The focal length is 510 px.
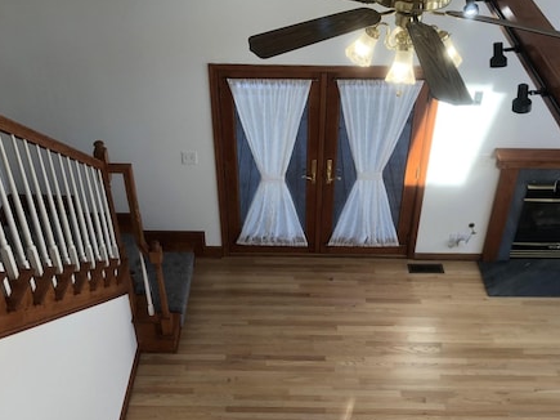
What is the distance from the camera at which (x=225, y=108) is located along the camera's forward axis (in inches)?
182

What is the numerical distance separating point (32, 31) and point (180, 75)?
1.20 metres

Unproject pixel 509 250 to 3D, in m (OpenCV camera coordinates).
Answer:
(2.38, 0.42, 5.26)

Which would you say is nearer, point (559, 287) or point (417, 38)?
point (417, 38)

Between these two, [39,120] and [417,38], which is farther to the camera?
[39,120]

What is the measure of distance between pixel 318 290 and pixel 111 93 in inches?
103

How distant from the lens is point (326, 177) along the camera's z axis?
5.00m

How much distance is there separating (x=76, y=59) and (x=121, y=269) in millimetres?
1860

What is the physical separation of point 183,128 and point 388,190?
6.73 feet

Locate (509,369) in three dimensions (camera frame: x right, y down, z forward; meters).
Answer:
(1.91, 1.33, 4.22)

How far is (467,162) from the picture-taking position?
479 centimetres

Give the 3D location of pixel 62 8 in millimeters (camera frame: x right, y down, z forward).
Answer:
(-1702, -1576, 4115)

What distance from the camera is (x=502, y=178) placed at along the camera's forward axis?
483 centimetres

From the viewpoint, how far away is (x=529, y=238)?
5.21 meters

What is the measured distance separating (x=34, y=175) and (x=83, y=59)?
2.06 metres

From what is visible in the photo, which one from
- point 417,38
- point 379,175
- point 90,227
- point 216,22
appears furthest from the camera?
point 379,175

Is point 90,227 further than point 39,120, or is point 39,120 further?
point 39,120

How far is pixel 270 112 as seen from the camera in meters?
4.65

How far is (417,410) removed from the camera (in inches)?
153

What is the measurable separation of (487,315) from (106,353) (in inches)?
132

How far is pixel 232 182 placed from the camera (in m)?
5.03

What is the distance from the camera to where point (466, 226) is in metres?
5.17

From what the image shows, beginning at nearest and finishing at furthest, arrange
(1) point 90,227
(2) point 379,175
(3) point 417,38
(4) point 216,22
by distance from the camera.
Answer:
(3) point 417,38 < (1) point 90,227 < (4) point 216,22 < (2) point 379,175
